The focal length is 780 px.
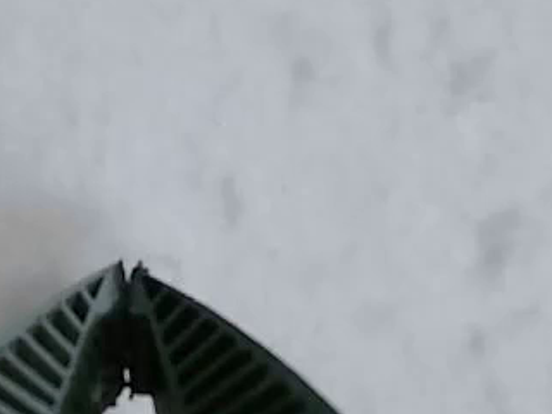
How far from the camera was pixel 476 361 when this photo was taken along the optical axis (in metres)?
0.137

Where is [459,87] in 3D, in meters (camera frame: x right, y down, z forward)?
(0.031, -0.021, 0.139)

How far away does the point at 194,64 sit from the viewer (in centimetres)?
13.2

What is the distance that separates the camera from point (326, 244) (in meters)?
0.134

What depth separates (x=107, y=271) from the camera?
0.123 meters

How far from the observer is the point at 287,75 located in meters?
0.135

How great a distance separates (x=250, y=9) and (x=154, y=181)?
0.113 ft

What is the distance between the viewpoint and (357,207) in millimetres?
135

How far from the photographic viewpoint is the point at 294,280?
13.3cm

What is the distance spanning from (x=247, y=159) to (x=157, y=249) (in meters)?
0.022

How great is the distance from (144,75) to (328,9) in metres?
0.034

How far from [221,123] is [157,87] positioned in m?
0.013

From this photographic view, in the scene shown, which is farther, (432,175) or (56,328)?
(432,175)

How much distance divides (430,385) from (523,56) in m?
0.058

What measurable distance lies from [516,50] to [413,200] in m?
0.032

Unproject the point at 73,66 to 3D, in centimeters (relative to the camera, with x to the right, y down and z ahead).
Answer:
(-3.5, -2.4, 12.9)

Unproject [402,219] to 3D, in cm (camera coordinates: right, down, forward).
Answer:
(2.1, 0.2, 13.6)

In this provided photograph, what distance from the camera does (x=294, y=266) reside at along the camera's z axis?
0.437ft

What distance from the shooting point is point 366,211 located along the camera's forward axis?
0.135 metres

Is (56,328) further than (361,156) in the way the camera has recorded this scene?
No

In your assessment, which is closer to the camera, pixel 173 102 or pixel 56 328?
pixel 56 328
